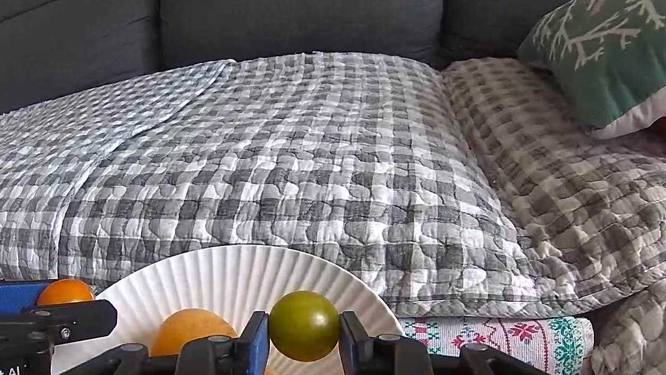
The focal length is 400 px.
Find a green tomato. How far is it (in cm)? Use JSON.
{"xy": [305, 332], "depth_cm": 13.0}
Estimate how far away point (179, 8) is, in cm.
67.1
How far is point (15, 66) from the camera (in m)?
0.761
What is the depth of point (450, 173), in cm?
28.6
